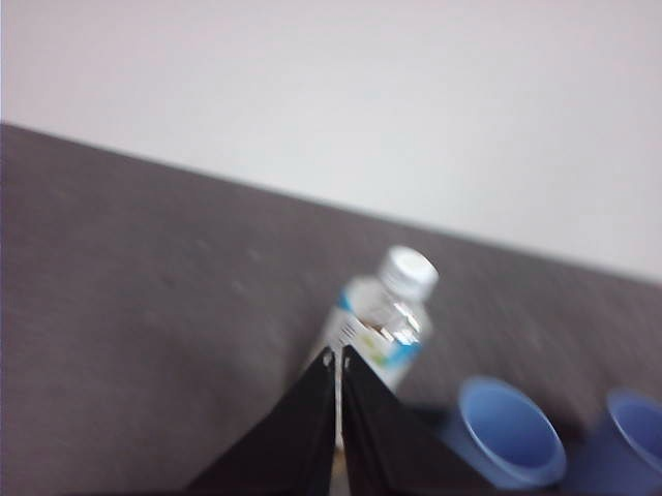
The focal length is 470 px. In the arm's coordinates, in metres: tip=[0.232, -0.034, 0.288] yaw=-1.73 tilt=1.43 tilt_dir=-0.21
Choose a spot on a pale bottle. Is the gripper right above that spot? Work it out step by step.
Pale bottle: pixel (385, 315)
Where the gripper would land: below the image
Offset right in the image ≈ 0.059 m
Offset up in the image ≈ 0.154 m
Image right, in the arm's axes = (cos(yaw), sin(yaw)) = (cos(-1.73), sin(-1.73)) = (-0.159, -0.987)
Image up, in the arm's axes = (-sin(yaw), cos(yaw)) = (0.987, -0.159)
Move = offset right · image right + offset up · image up = 0.059 · (-0.159, -0.987) + 0.154 · (0.987, -0.159) = (0.143, -0.083) m
Goal = tip + move = (0.232, -0.034) + (0.143, -0.083) = (0.375, -0.117) m
Distance to move = √(0.143² + (-0.083)²) = 0.165 m
Lined up (within 0.02 m)? 0.165 ≥ 0.02, so no
